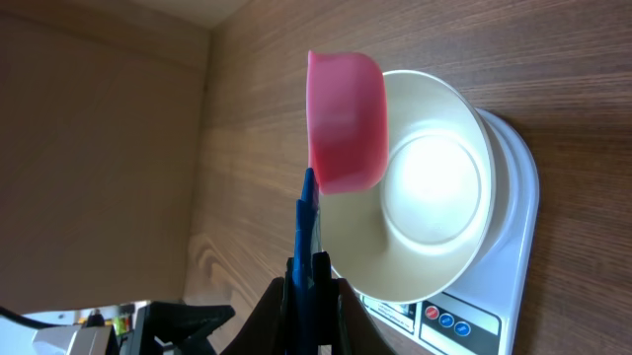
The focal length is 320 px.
Operator: Along the viewing direction, how far away is point (485, 61) in cm? Leave out the unit.
Robot: 27.7
Operator: Let me know the depth of point (125, 24). In cm, please. Leave out the unit.
Robot: 76.8
Operator: Depth-wise, which is further back, point (244, 121) or point (533, 65)?
Robot: point (244, 121)
Operator: Which one is deeper in the image, point (192, 88) or point (419, 199)?
Robot: point (192, 88)
